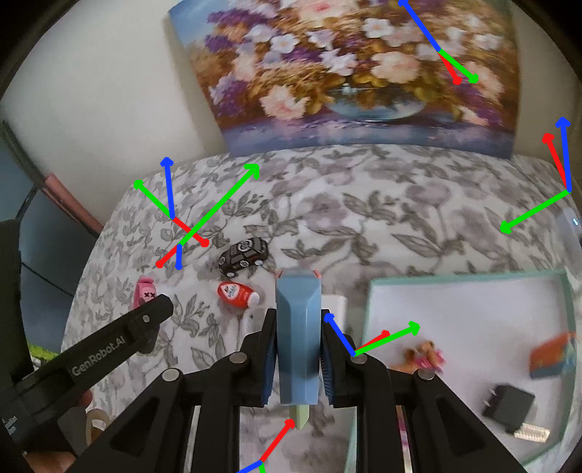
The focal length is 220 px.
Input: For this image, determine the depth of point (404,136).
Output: roughly 31.5 cm
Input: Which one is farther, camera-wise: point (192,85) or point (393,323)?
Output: point (192,85)
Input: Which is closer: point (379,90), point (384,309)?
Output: point (384,309)
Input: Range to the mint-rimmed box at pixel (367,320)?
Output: roughly 18.8 cm
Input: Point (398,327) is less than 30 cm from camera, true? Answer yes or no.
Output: yes
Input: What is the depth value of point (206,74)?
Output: roughly 29.1 cm
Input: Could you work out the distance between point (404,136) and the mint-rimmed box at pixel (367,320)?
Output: roughly 32.0 cm
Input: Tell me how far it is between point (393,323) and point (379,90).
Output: roughly 33.9 cm
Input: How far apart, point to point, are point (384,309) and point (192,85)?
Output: roughly 57.1 cm
